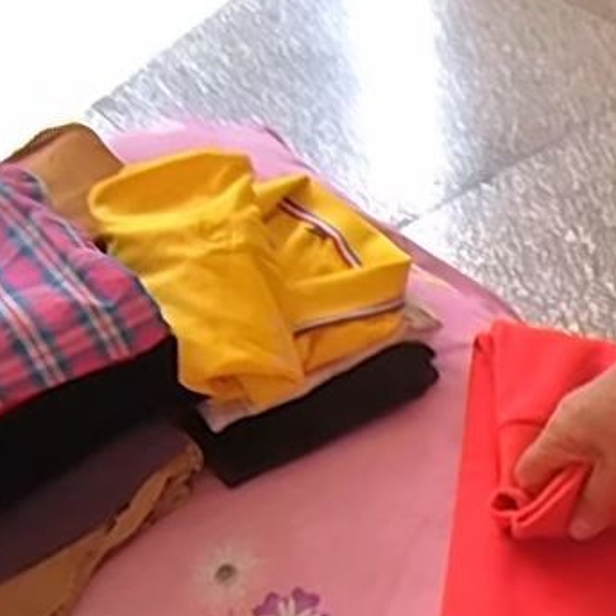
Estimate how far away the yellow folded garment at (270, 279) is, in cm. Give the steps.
Endpoints: (139, 162), (272, 404)
Physical size ≈ 19.4 cm
Size in pixels = √((272 - 139)² + (404 - 162)²) = 276 px
Focal length ≈ 1000 px
Distance = focal length × physical size / size in pixels = 1000 × 19.4 / 276 = 70.3 cm
